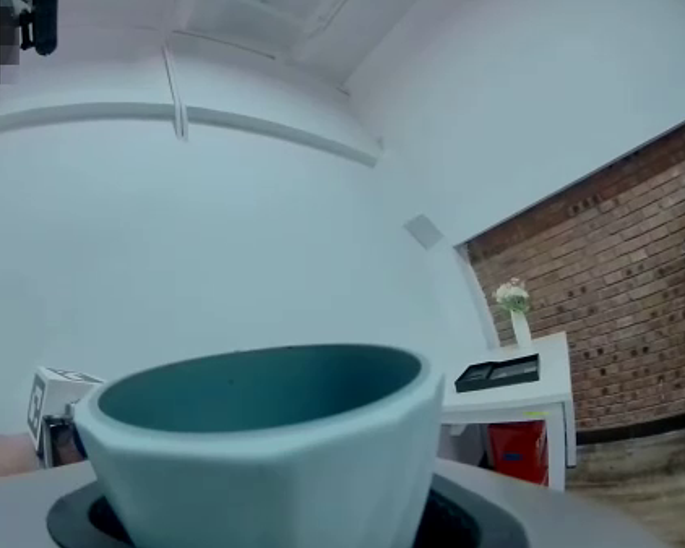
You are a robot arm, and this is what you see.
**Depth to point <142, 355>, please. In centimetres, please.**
It's about 42.2 centimetres away.

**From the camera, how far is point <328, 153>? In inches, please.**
54.6 inches.

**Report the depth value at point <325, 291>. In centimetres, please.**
Close to 90.2 centimetres.

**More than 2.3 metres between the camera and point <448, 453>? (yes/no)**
no

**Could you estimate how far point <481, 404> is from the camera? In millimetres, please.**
Approximately 670 millimetres.

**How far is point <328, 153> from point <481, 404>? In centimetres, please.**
Just about 138.2 centimetres.

